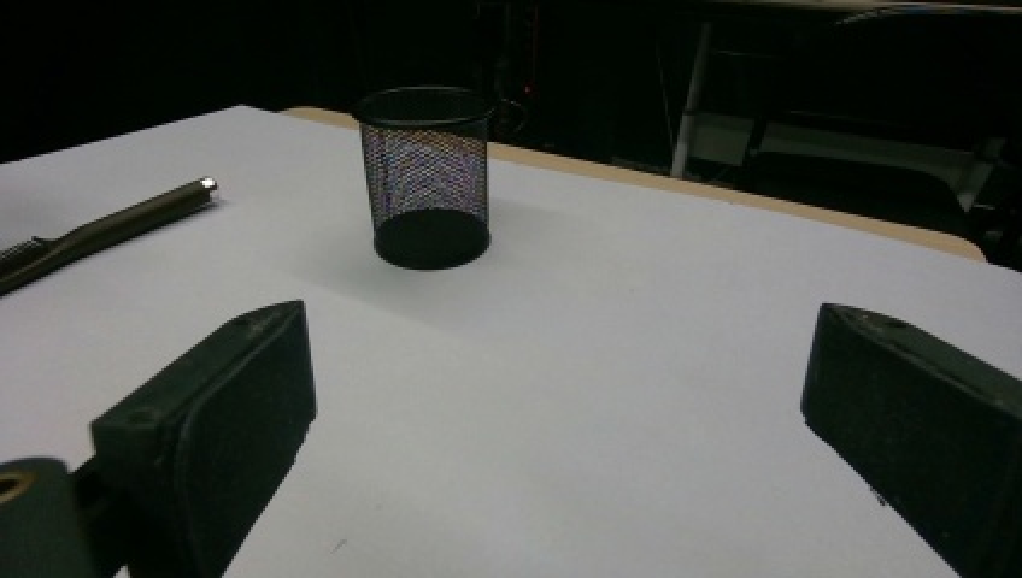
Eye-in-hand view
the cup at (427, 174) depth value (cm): 31.2
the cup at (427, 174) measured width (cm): 7.4
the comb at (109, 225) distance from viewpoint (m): 0.360
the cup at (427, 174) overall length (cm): 12.6
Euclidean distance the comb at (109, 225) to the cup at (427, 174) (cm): 23.4
